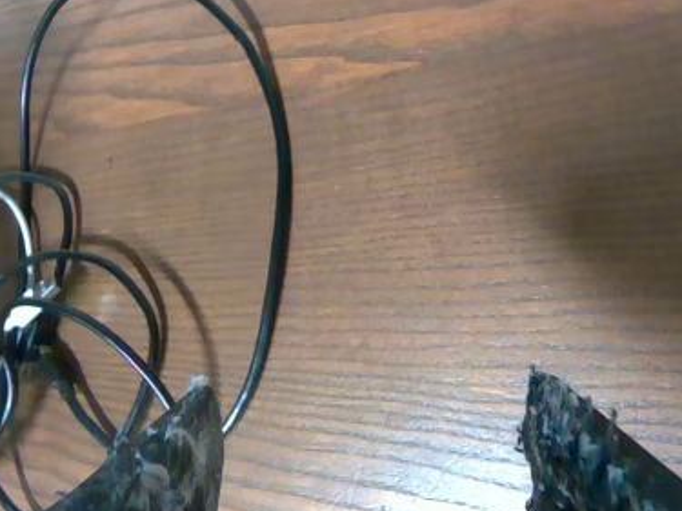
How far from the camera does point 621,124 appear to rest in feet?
0.59

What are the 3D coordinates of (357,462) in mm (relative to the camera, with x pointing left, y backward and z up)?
(-6, -208, -72)

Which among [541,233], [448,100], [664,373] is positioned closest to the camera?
[664,373]

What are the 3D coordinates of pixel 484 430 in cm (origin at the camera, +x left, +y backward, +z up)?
(-4.6, -18.8, -5.5)

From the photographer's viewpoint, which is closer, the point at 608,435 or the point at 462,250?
the point at 608,435

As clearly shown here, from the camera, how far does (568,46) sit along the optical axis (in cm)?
18.9

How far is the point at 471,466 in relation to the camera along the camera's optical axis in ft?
0.62

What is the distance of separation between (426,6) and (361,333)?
124 mm

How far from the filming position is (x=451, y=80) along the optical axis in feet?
0.68

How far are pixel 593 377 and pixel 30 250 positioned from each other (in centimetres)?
26.7

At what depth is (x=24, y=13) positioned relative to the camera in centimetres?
34.3

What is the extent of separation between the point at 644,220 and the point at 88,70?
274mm

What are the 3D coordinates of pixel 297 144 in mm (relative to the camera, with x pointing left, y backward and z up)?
(17, -237, 45)

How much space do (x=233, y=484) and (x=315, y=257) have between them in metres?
0.09

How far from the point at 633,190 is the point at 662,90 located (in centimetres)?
3.2

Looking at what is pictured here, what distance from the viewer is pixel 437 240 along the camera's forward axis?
0.20 metres

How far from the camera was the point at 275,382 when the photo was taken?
8.97 inches

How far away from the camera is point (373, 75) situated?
224 mm

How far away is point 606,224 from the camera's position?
0.583 ft

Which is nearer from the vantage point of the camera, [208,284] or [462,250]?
[462,250]

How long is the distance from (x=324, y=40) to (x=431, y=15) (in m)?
0.05

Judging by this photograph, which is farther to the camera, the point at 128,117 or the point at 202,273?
the point at 128,117

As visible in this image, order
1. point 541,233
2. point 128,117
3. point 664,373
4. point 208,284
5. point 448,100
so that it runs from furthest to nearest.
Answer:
point 128,117
point 208,284
point 448,100
point 541,233
point 664,373
